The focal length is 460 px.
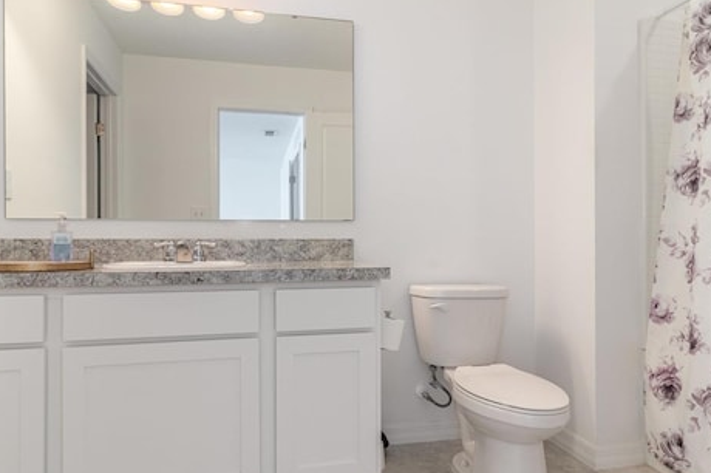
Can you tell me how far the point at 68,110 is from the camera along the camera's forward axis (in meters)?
1.80

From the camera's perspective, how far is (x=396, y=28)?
82.0 inches

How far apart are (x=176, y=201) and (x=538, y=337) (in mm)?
1733

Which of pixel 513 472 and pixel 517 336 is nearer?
pixel 513 472

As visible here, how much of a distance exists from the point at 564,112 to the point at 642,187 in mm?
447

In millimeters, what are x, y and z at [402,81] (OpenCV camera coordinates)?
(212, -696, 2085)

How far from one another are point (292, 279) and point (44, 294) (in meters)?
0.68

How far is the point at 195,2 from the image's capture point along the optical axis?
1.91 metres

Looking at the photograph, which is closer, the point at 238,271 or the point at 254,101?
the point at 238,271

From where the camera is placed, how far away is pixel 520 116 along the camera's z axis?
2.21 m

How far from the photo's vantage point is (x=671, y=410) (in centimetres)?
163

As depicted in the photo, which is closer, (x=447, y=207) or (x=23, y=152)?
(x=23, y=152)

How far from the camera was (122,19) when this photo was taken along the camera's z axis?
1.84 m

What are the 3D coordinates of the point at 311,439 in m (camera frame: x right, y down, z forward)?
(-0.14, 0.63, 1.40)

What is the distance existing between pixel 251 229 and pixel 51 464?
1031 mm

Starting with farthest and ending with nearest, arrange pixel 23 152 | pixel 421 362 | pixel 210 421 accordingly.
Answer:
pixel 421 362
pixel 23 152
pixel 210 421

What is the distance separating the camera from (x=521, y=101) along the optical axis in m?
2.21

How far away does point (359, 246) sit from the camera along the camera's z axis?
2.03m

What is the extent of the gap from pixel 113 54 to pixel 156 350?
4.09ft

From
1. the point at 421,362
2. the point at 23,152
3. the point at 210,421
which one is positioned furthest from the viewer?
the point at 421,362

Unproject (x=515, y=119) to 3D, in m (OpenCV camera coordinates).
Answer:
(0.76, -0.55, 2.21)

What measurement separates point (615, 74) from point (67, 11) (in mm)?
2165

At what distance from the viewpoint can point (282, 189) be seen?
76.0 inches
